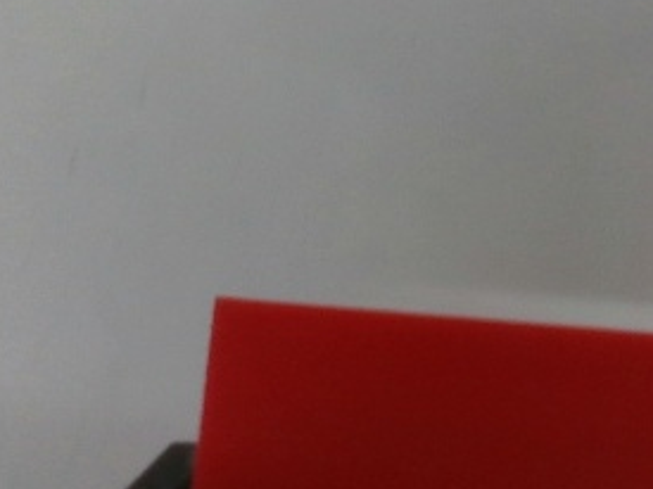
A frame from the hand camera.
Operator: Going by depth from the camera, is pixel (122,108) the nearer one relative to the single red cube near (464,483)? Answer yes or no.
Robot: No.
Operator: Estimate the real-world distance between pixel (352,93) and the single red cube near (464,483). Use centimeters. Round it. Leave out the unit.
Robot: 12
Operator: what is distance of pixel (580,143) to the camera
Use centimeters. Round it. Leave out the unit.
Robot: 21
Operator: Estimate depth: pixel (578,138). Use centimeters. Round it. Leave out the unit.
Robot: 21
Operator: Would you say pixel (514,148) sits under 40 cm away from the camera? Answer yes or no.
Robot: Yes.
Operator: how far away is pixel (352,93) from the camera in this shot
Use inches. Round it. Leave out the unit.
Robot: 8
